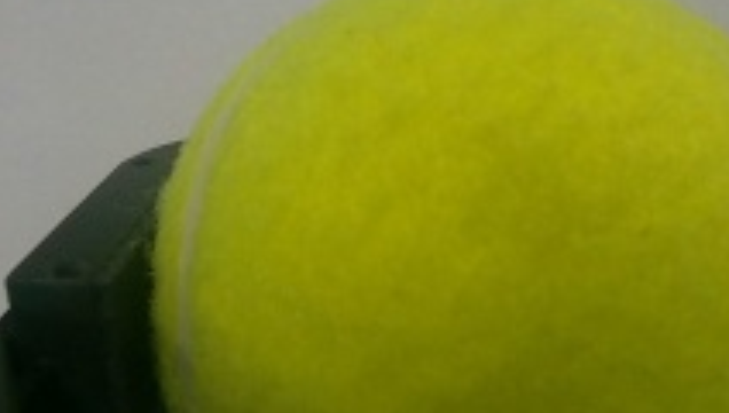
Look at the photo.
Query: How far into the scene is the yellow tennis ball at (x=500, y=290), counting from the camera (millimetres)? Roughly is fine. Spell it out.
Result: sixty-four millimetres
Query: Estimate the distance between the camera and point (x=225, y=32). In millimetres, please. Roughly is fine. Spell it out.
Result: one hundred forty-nine millimetres
Query: Is point (x=170, y=70) located more distant from the camera compared to point (x=610, y=304)?
Result: yes
Query: What depth does the camera see point (x=349, y=369) at (millimetres)? Roughly is fine. Spell it out.
Result: sixty-six millimetres
Query: How far apart are the yellow tennis ball at (x=500, y=290) and point (x=541, y=304) in real space, point to point (millimetres)? Roughly is fine. Spell it out.
Result: four millimetres
Query: How far is point (x=1, y=98) away from point (x=170, y=70) (millimetres)? Roughly is fine. Spell it out.
Result: thirty-six millimetres
Query: does point (x=32, y=8) sit further than 260 millimetres away from the lens
Result: no
